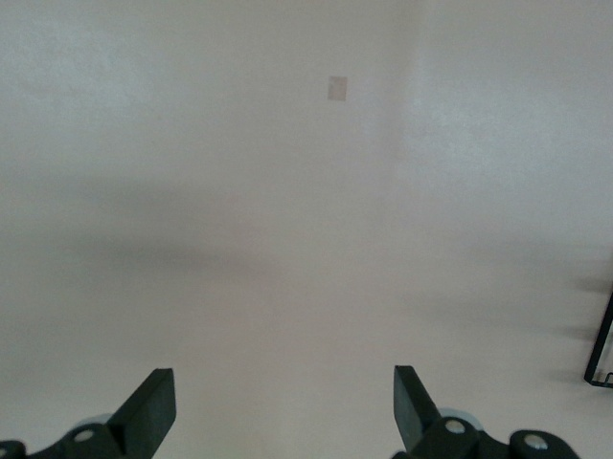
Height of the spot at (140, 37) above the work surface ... 0 mm
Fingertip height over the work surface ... 359 mm
